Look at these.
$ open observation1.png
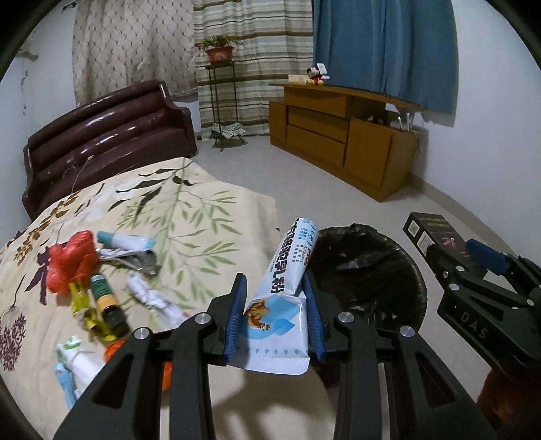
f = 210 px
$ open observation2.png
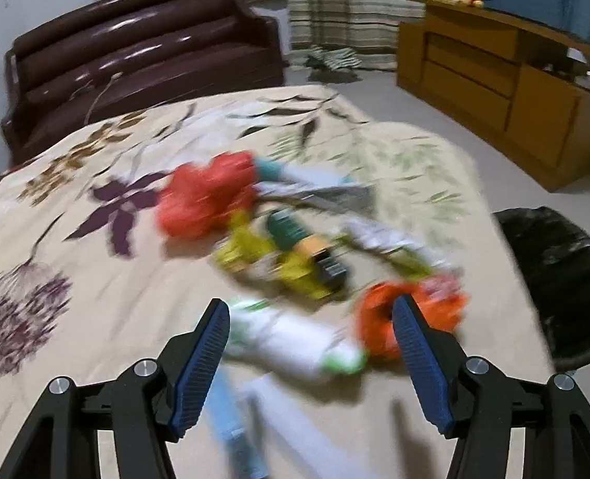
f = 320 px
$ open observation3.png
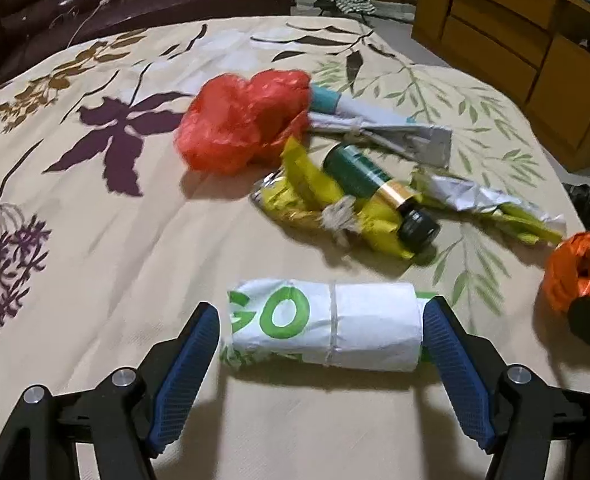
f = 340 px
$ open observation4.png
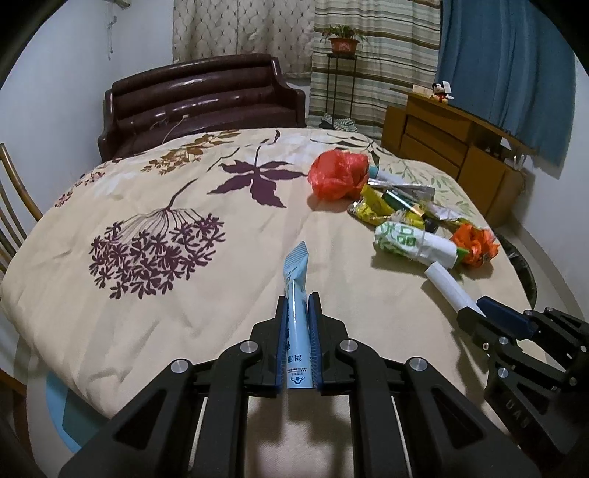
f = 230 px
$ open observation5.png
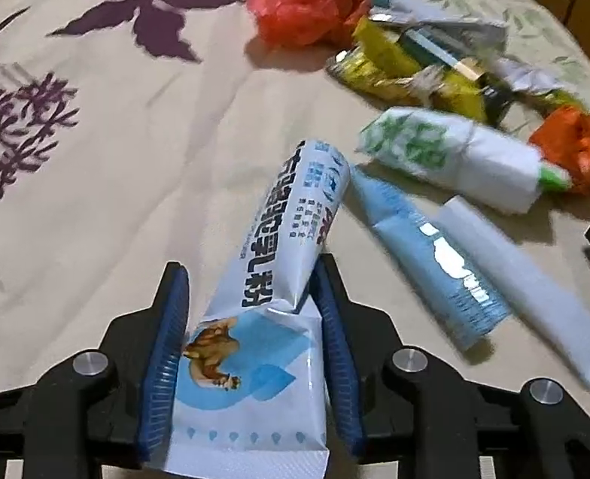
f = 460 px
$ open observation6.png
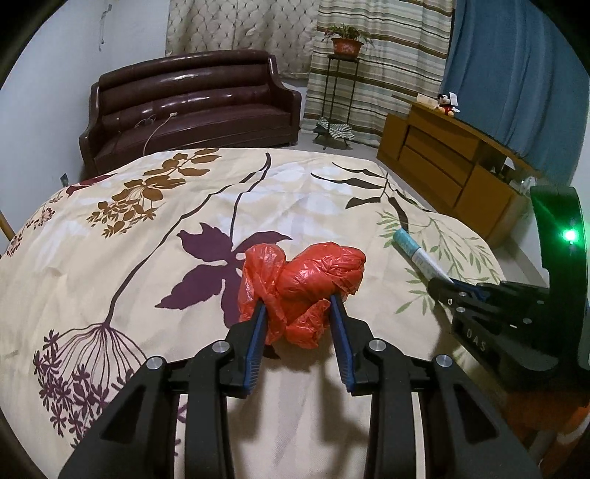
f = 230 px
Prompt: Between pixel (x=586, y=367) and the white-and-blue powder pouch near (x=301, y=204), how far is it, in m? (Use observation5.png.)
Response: 0.12

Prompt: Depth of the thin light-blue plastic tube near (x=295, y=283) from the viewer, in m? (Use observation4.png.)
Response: 0.12

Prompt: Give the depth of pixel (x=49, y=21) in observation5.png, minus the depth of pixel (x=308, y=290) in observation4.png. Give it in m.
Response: 0.07

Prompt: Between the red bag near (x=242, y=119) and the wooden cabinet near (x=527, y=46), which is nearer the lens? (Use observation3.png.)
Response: red bag

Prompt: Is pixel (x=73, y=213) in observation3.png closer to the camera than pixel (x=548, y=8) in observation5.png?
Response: yes

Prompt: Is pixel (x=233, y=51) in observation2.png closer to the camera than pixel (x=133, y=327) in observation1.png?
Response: no

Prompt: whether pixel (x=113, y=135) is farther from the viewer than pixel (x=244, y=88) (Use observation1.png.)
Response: no

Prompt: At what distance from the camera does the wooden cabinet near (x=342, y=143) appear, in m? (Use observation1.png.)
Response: 1.32

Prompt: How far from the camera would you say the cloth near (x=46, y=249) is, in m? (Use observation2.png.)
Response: 0.24

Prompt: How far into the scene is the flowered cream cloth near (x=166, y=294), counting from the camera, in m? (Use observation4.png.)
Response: 0.15

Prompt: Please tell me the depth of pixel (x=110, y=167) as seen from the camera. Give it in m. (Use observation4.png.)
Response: 0.34

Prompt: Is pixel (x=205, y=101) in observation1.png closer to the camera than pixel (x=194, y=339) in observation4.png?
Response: no

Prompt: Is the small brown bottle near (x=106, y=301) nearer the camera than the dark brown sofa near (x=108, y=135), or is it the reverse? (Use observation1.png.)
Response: small brown bottle

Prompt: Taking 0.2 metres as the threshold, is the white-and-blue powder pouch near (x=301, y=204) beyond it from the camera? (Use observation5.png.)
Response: no

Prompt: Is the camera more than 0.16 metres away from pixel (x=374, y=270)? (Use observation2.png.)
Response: yes

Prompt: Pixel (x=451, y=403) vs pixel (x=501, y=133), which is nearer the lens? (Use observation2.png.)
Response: pixel (x=451, y=403)

